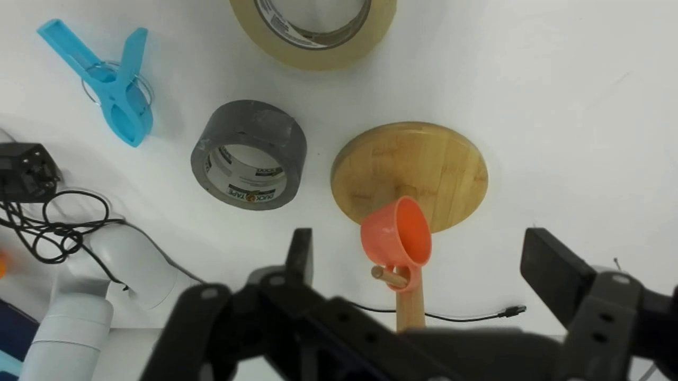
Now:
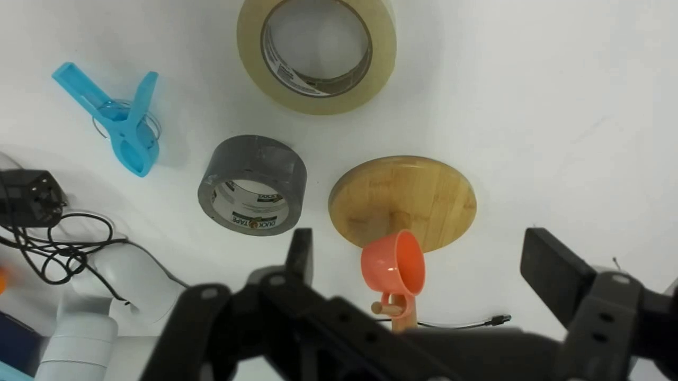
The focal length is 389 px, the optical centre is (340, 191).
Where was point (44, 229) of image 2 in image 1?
[39, 208]
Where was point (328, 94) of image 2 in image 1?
[325, 46]
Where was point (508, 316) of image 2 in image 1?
[523, 307]
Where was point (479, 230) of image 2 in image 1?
[490, 208]
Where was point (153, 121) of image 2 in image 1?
[145, 86]
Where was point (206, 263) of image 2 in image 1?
[205, 247]
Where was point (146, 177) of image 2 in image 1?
[139, 147]
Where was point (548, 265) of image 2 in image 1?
on the gripper
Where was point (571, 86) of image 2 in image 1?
[590, 36]
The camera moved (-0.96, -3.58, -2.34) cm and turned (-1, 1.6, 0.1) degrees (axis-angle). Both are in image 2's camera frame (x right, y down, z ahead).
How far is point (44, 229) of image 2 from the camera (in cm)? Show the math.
Match in image 1: (39, 208)
Lens distortion: small
Without the rotation = (39, 208) rotated by (1, -1.6, -0.1) degrees = (21, 202)
Parallax in y = 202 - 229 = -27 px
Pixels from centre = 202 - 191 = 11 px
Depth = (focal length × move down - pixels from centre × move ahead) / parallax = (389 × (-3.58) - 11 × (-2.34)) / (-27) = (-1392.62 - (-25.74)) / (-27) = -1366.88 / (-27) = 50.6 cm
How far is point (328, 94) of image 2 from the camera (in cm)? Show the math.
Match in image 1: (325, 46)
Lens distortion: small
Without the rotation = (325, 46) rotated by (1, -1.6, -0.1) degrees = (314, 38)
Parallax in y = 38 - 94 = -56 px
Pixels from centre = 38 - 191 = -153 px
Depth = (focal length × move down - pixels from centre × move ahead) / parallax = (389 × (-3.58) - (-153) × (-2.34)) / (-56) = (-1392.62 - 358.02) / (-56) = -1750.64 / (-56) = 31.3 cm
